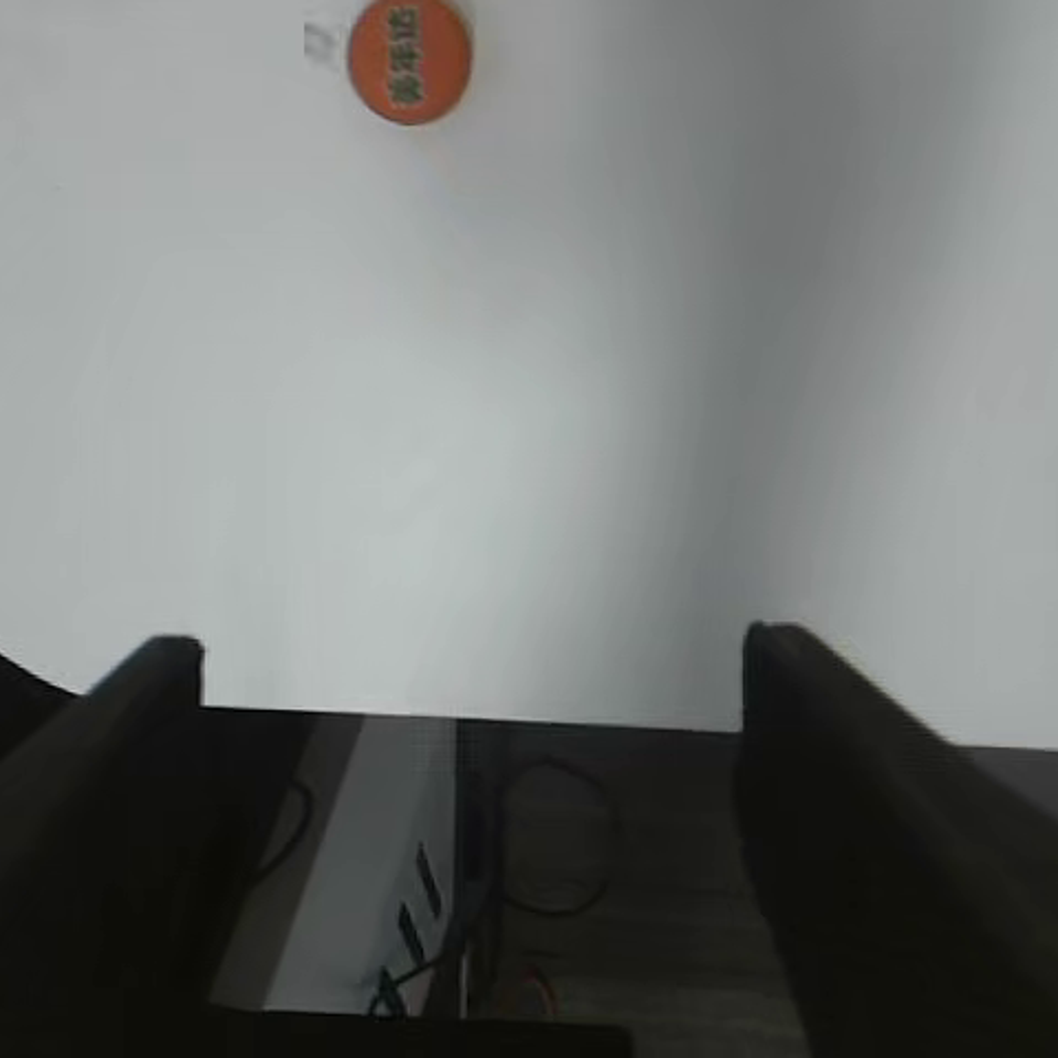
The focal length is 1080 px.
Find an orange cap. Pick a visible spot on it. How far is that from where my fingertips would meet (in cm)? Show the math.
Where the fingertips would meet: pixel (475, 715), depth ≈ 12.1 cm
Orange cap: pixel (408, 45), depth ≈ 25.0 cm
Forward = object depth - fingertip depth = 25.0 - 12.1 = 12.9 cm
Right of the fingertips ≈ -1.6 cm
Down from the fingertips ≈ -12.8 cm
Distance = sqrt(forward^2 + right^2 + down^2) = sqrt(12.9^2 + (-1.6)^2 + (-12.8)^2) = 18.2 cm
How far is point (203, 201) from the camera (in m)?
0.28
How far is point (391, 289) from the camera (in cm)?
28.0
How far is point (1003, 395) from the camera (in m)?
0.28
